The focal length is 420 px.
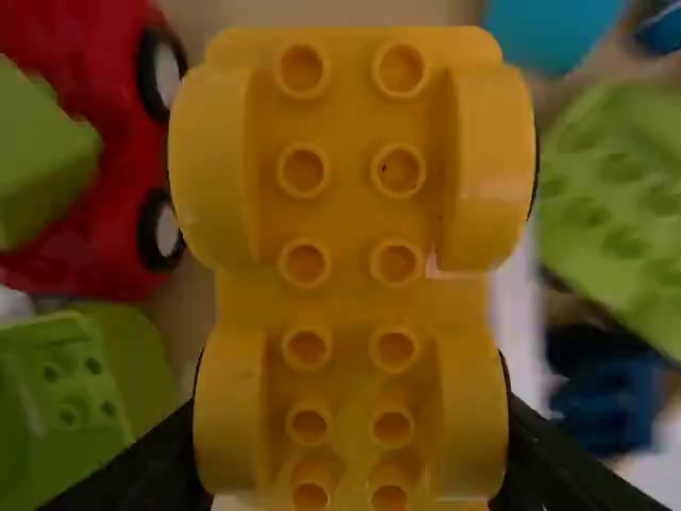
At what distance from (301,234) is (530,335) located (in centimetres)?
7.0

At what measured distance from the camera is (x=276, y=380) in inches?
2.91

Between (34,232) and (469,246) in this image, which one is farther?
(34,232)

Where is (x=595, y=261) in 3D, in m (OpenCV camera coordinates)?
(0.069, 0.000, 0.116)

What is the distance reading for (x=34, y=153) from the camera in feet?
0.32

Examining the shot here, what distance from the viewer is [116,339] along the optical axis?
114 millimetres

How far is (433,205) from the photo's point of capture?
6.8cm

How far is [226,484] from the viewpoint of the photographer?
0.210ft

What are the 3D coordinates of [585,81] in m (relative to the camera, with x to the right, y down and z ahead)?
(0.075, -0.057, 0.131)

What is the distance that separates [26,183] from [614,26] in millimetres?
170

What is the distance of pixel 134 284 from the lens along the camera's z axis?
0.422 feet

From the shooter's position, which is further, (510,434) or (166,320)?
(166,320)

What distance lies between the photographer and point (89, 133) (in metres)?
0.11

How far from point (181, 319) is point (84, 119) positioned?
0.243 feet

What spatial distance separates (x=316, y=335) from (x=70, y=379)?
0.09m

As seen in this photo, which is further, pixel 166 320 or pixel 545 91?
pixel 166 320

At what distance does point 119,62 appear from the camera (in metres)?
0.11
